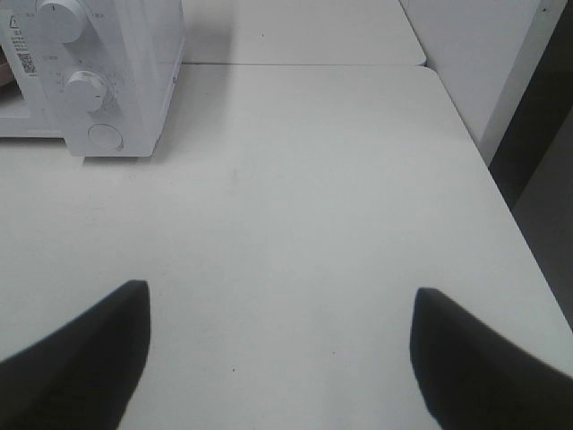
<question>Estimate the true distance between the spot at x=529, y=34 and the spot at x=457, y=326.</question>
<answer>Approximately 48.0 centimetres.</answer>
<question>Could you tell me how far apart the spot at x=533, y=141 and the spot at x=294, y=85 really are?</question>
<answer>Approximately 78.3 centimetres.</answer>
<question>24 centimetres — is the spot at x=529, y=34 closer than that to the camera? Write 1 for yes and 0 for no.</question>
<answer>0</answer>
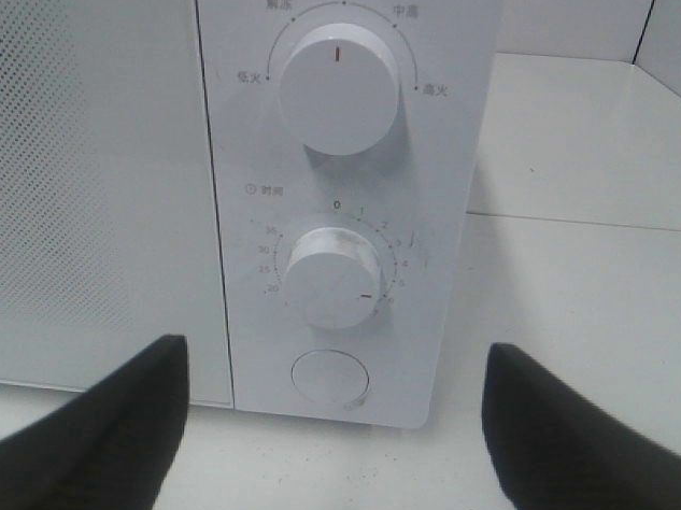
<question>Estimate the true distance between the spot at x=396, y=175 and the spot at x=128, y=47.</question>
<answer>Approximately 9.6 centimetres.</answer>
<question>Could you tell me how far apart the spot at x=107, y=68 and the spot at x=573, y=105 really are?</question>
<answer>Approximately 63.9 centimetres.</answer>
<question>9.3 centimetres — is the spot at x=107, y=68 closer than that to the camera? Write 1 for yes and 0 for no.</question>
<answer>0</answer>
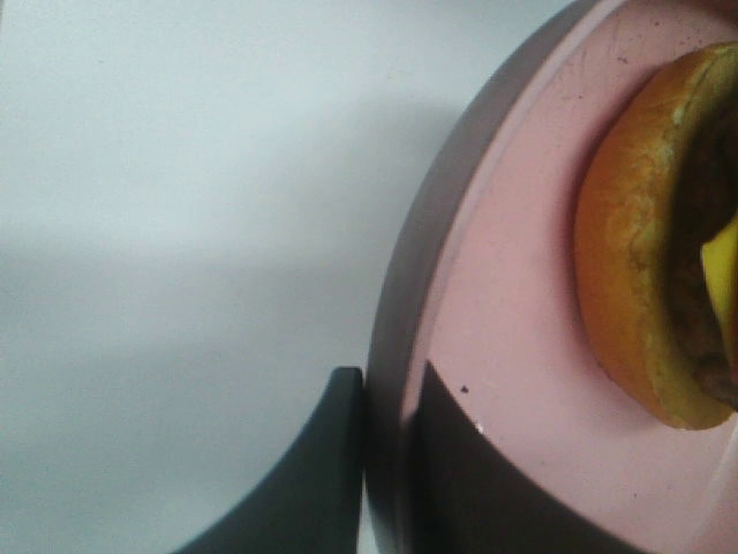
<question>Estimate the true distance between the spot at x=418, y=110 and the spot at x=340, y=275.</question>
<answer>Approximately 8.4 centimetres.</answer>
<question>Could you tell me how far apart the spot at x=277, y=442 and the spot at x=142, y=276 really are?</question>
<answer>Approximately 9.5 centimetres.</answer>
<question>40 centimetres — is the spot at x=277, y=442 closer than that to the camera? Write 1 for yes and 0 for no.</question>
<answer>1</answer>
